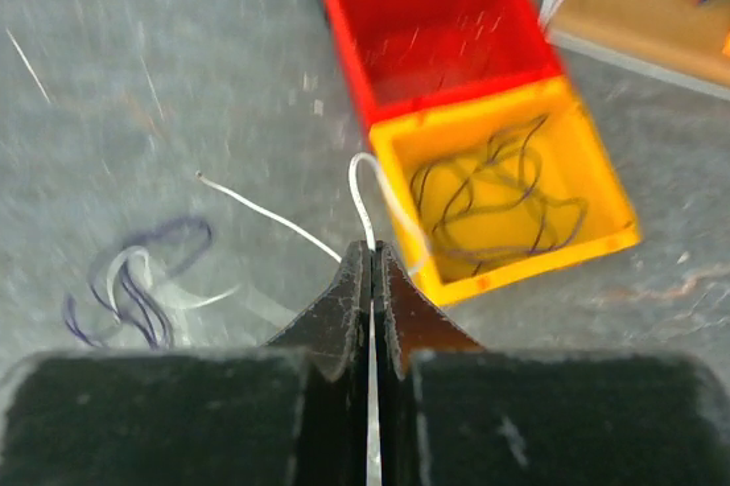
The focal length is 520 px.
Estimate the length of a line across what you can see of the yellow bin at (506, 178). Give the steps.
Physical span ≈ 11.9 cm
Edge pixels: (478, 100), (534, 275)
Apparent span = √((534 − 478)² + (275 − 100)²) = 184 px
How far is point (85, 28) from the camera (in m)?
0.420
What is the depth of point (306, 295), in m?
0.371
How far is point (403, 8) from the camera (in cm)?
40.8
